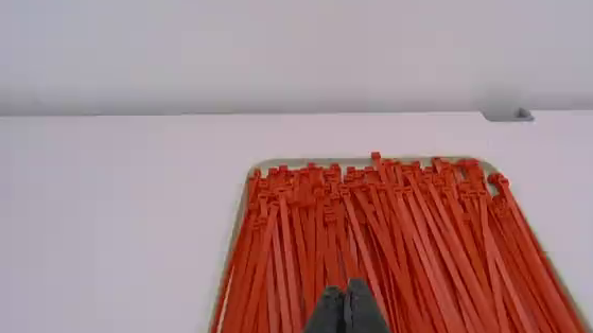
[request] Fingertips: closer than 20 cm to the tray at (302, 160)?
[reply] No.
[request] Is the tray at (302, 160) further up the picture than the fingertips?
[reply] Yes.
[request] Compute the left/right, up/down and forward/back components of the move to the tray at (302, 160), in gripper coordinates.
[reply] Left 4.4 cm, then down 13.2 cm, then forward 33.1 cm.
